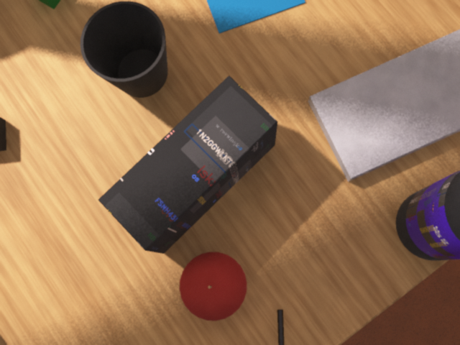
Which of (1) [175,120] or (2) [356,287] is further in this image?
(1) [175,120]

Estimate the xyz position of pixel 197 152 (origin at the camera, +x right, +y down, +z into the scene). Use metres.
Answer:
(-0.031, -0.019, 0.485)

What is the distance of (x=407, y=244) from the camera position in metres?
0.536

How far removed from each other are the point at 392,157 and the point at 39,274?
0.403 meters

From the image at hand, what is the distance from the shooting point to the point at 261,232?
22.14 inches

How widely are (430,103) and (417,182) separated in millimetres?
86

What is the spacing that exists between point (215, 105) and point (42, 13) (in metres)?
0.284

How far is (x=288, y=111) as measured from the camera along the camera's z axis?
58.6 centimetres

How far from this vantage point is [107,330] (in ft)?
1.812

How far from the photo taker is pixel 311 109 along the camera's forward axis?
0.585 m

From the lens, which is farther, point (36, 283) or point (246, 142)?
point (36, 283)

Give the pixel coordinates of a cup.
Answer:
(126, 47)

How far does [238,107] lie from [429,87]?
0.221 meters

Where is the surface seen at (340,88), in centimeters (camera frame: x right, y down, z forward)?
(12.1, -9.3, 56.6)

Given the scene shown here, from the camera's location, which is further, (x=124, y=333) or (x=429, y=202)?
(x=124, y=333)

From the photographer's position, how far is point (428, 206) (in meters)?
0.450

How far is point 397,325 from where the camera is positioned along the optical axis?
119.2cm

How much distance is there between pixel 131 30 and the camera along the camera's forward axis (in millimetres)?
571
